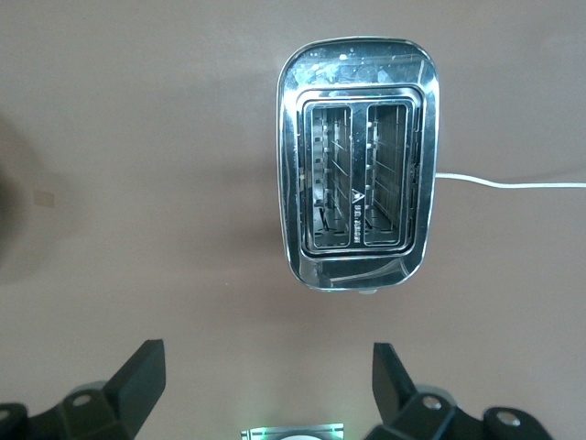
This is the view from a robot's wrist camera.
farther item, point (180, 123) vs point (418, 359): point (418, 359)
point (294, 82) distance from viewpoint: 13 in
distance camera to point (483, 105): 20 in
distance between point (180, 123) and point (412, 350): 21 in
